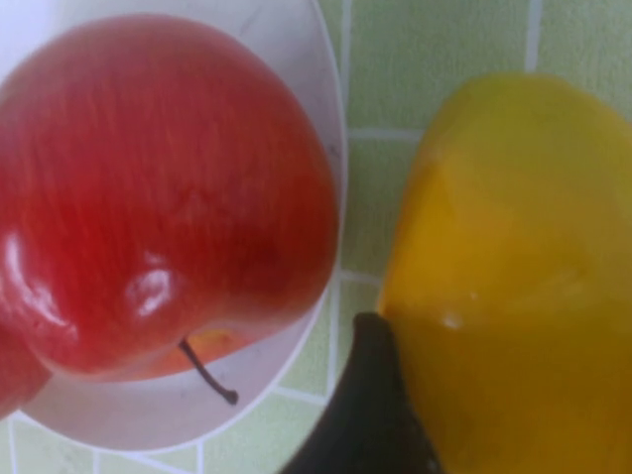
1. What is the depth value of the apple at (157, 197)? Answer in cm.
roughly 11.2 cm
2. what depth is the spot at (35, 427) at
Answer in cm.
roughly 26.3 cm
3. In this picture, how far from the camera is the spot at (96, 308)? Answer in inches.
roughly 4.4 in
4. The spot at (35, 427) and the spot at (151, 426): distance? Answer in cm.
roughly 8.4 cm
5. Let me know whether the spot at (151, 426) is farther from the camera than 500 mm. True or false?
false
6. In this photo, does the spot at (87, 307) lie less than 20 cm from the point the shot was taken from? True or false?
true
